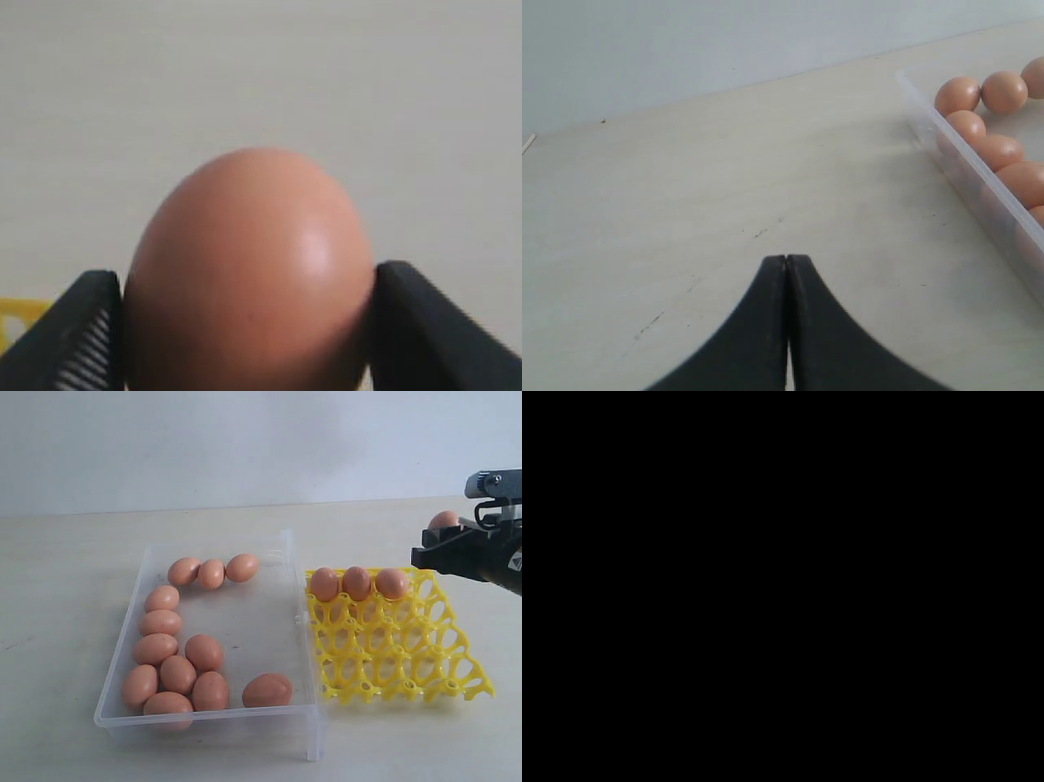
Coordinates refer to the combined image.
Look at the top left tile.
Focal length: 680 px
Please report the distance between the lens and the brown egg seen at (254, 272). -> 0.102 m
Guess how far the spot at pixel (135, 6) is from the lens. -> 0.438 m
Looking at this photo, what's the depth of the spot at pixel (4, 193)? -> 0.330 m
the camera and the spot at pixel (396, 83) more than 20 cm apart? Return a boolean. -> true
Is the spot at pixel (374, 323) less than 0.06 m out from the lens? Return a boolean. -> false
